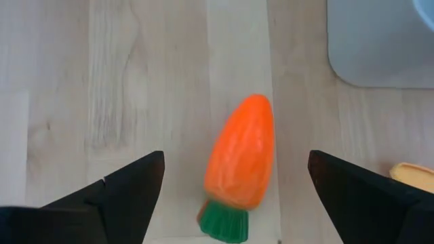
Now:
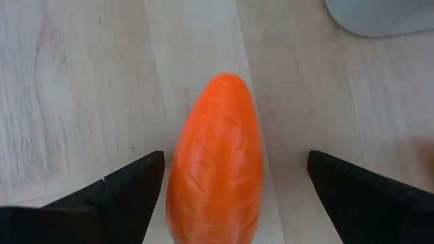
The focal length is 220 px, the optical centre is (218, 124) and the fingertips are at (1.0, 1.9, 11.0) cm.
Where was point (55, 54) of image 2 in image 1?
[140, 62]
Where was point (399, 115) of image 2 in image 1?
[371, 140]
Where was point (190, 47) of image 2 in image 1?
[235, 73]
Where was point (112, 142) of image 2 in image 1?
[169, 128]
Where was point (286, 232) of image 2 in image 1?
[282, 215]
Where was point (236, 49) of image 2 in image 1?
[265, 79]
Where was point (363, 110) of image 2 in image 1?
[346, 133]
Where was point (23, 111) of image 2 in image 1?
[110, 97]
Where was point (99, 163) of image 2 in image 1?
[157, 141]
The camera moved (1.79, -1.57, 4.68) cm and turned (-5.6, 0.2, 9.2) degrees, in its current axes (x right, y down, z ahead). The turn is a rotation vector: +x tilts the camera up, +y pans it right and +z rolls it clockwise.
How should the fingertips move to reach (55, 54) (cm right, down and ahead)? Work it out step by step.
Same point in image 1: (140, 62)
Lens distortion: small
Corrected for the turn = (140, 62) rotated by (5.6, -0.2, -9.2) degrees = (126, 52)
Disparity in x = 126 − 55 = 71 px
Pixels from centre = 126 − 218 = -92 px
Depth = (focal length × move right − pixels from centre × move ahead) / disparity = (220 × 1.79 − (-92) × 4.68) / 71 = (393.8 − (-430.56)) / 71 = 824.36 / 71 = 11.6 cm
Right of the camera = (x − centre x) × depth / focal length = (55 − 218) × 11.6 / 220 = -8.6 cm
Down from the camera = (y − centre y) × depth / focal length = (54 − 124) × 11.6 / 220 = -3.7 cm
From the fingertips = (right, down, depth) − fingertips = (-8.6, -3.7, 11.6) − (1.0, 1.9, 11.0) = (-9.6, -5.6, 0.6) cm
Would the fingertips close on that exact spot? no
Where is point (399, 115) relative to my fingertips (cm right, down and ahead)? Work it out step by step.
Same point in image 1: (371, 140)
Lens distortion: small
Corrected for the turn = (371, 140) rotated by (5.6, -0.2, -9.2) degrees = (369, 94)
Disparity in x = 369 − 399 = -30 px
Pixels from centre = 369 − 218 = 151 px
Depth = (focal length × move right − pixels from centre × move ahead) / disparity = (220 × 1.79 − 151 × 4.68) / (-30) = (393.8 − 706.68) / (-30) = -312.88 / (-30) = 10.4 cm
Right of the camera = (x − centre x) × depth / focal length = (399 − 218) × 10.4 / 220 = 8.6 cm
Down from the camera = (y − centre y) × depth / focal length = (115 − 124) × 10.4 / 220 = -0.4 cm
From the fingertips = (right, down, depth) − fingertips = (8.6, -0.4, 10.4) − (1.0, 1.9, 11.0) = (7.6, -2.3, -0.6) cm
Would the fingertips close on that exact spot? no
